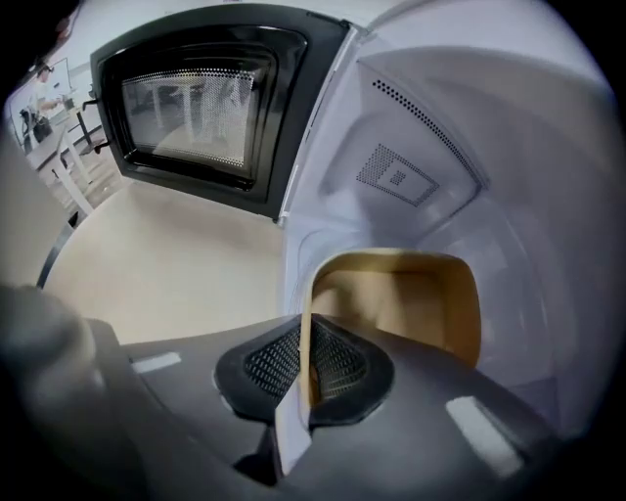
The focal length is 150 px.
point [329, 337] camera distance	8 cm
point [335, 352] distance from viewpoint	7 cm
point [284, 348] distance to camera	8 cm
